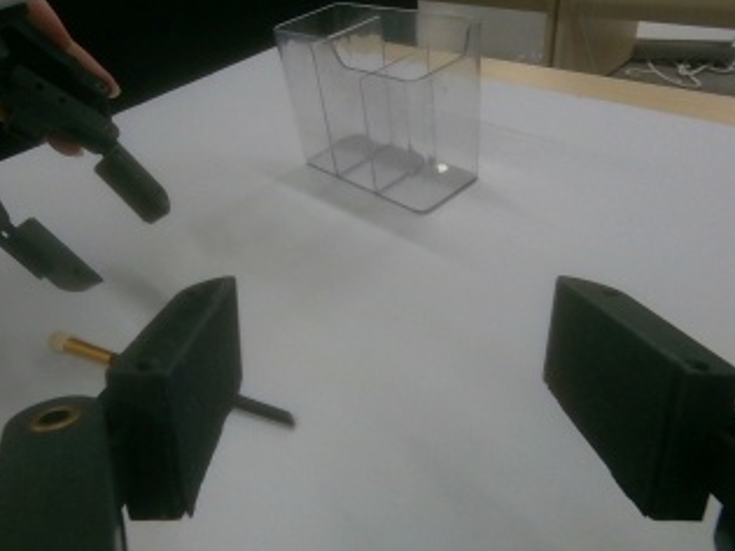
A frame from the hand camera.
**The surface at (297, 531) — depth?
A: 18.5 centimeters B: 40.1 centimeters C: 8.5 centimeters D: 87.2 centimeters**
A

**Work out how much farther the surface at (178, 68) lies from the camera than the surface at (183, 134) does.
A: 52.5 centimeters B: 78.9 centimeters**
A

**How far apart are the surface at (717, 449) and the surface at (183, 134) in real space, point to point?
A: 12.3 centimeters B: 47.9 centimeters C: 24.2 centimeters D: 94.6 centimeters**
B

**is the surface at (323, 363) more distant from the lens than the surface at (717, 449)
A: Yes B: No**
A

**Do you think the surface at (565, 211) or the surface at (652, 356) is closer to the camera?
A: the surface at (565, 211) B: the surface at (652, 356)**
B

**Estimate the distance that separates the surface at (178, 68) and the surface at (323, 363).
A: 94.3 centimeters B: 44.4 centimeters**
A

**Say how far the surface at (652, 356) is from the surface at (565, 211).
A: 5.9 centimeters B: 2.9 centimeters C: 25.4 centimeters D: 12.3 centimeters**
C

